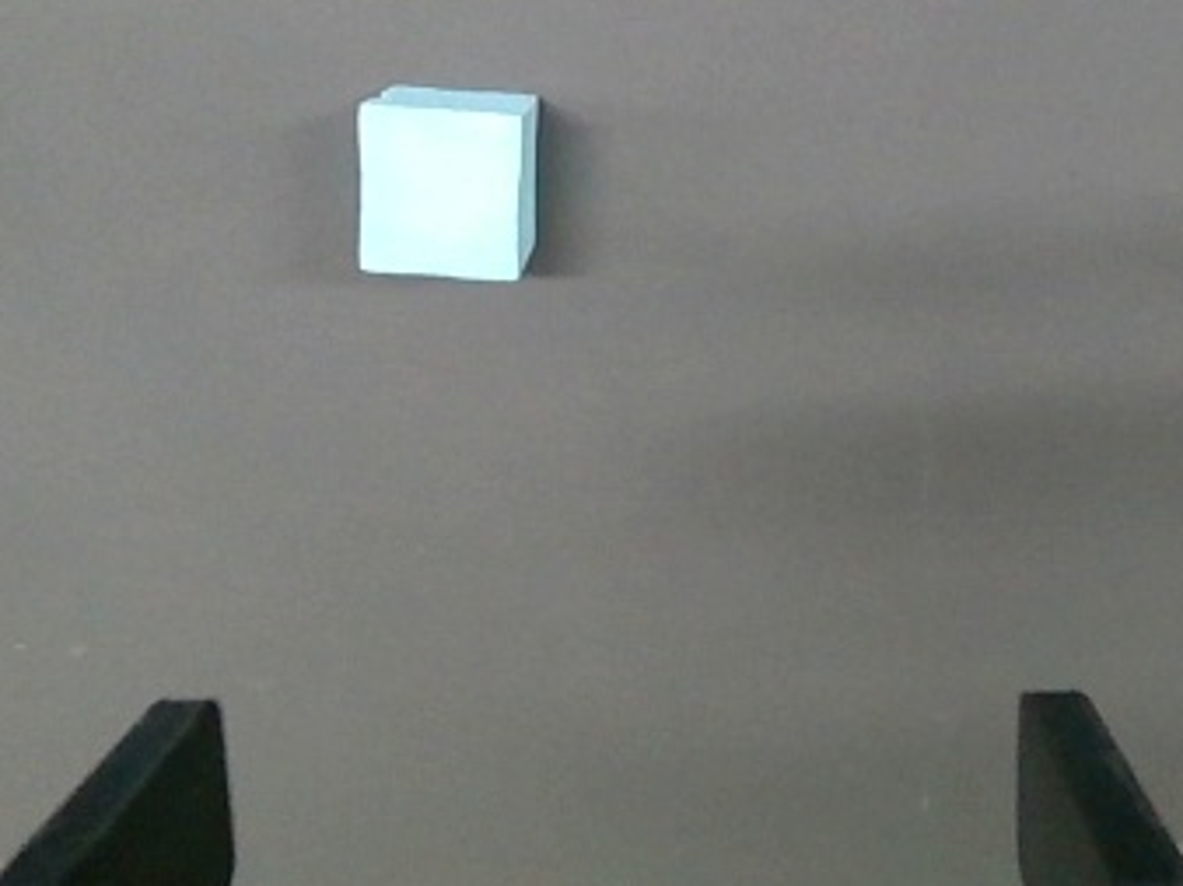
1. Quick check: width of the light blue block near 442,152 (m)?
My estimate is 0.060 m.
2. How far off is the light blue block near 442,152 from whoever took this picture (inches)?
The light blue block near 442,152 sits about 18.8 in away.
